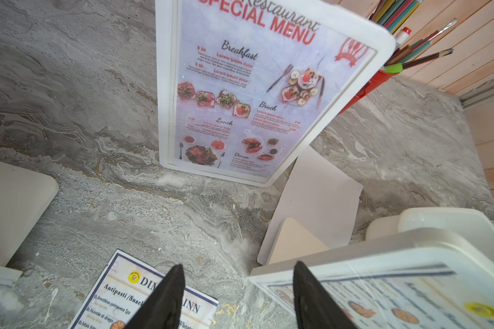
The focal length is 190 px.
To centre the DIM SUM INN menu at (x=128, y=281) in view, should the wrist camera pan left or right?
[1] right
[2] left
2
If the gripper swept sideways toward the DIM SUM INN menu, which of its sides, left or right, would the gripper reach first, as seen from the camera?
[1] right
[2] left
1
